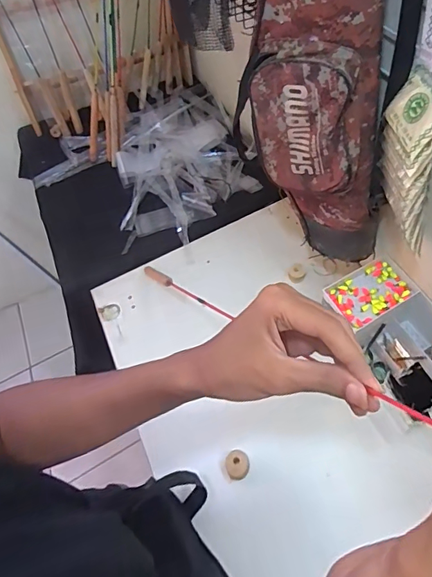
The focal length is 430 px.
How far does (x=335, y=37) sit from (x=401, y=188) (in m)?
0.206

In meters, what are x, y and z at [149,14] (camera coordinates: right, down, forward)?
(-0.179, -0.724, 1.005)

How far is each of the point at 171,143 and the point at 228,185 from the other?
191mm

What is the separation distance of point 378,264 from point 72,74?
0.914 m

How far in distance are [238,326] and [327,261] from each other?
1.921 ft

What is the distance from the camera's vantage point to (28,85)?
1045 mm

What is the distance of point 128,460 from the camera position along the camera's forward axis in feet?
2.477

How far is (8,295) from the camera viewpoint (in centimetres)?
165.4

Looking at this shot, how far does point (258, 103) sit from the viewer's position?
0.541 metres

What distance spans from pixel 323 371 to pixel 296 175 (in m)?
0.387

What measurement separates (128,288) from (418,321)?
21.93 inches

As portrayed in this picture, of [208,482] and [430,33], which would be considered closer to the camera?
[430,33]

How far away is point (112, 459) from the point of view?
29.71 inches

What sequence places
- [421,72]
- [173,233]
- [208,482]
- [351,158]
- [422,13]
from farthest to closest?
[173,233] > [208,482] > [351,158] > [421,72] > [422,13]

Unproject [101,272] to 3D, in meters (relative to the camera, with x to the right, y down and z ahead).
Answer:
(-0.227, -0.049, 0.922)

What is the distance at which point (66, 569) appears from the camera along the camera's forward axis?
0.342m

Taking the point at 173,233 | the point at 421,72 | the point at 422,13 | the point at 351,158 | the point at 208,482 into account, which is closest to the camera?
the point at 422,13

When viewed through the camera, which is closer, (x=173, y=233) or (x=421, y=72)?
(x=421, y=72)

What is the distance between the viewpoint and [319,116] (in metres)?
0.514

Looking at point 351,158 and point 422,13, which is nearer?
point 422,13

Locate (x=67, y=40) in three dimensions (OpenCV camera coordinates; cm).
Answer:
(-36.1, -60.3, 95.3)

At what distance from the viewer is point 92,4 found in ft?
3.115

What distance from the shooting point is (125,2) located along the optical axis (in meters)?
0.971
